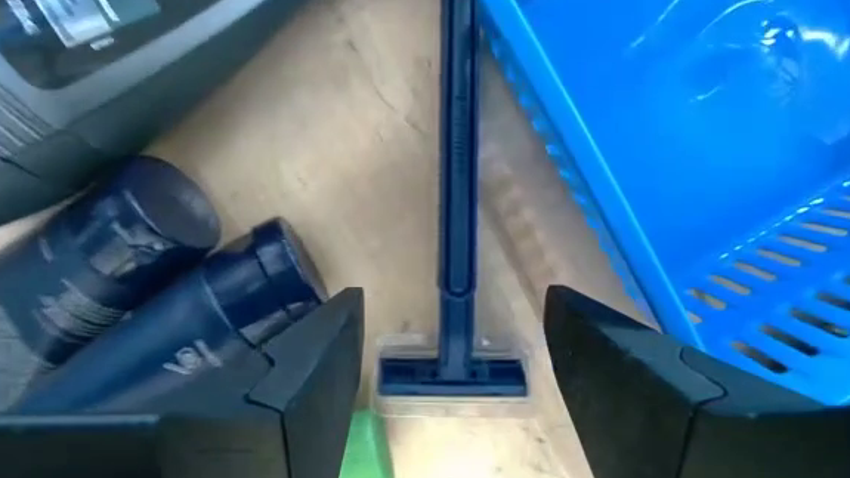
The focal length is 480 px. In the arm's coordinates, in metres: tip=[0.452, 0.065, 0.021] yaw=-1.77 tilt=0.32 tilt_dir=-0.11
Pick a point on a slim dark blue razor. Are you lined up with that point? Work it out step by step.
Slim dark blue razor: at (456, 249)
Spot straight below the gripper: (465, 307)
Gap right in the picture ≈ -0.002 m
Gap up in the picture ≈ 0.015 m
Picture right, in the arm's axes = (cos(yaw), sin(yaw)) = (cos(-1.77), sin(-1.77)) = (-0.198, -0.980)
Picture up, in the arm's axes = (-sin(yaw), cos(yaw)) = (0.980, -0.198)
Move = gap right × picture right + gap up × picture up = -0.002 × (-0.198, -0.980) + 0.015 × (0.980, -0.198) = (0.015, -0.001) m
Goal = tip + move = (0.452, 0.065) + (0.015, -0.001) = (0.467, 0.064) m
Length of the move = √(0.015² + (-0.001)²) = 0.015 m
Lined up (within 0.02 m)? 0.015 < 0.02, so yes
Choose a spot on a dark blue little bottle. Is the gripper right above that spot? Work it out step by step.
Dark blue little bottle: at (170, 301)
Spot straight below the gripper: (465, 307)
Gap right in the picture ≈ -0.069 m
Gap up in the picture ≈ 0.003 m
Picture right, in the arm's axes = (cos(yaw), sin(yaw)) = (cos(-1.77), sin(-1.77)) = (-0.198, -0.980)
Picture up, in the arm's axes = (-sin(yaw), cos(yaw)) = (0.980, -0.198)
Move = gap right × picture right + gap up × picture up = -0.069 × (-0.198, -0.980) + 0.003 × (0.980, -0.198) = (0.017, 0.067) m
Goal = tip + move = (0.452, 0.065) + (0.017, 0.067) = (0.469, 0.132) m
Length of the move = √(0.017² + 0.067²) = 0.069 m
Lined up (within 0.02 m)? 0.069 ≥ 0.02, so no
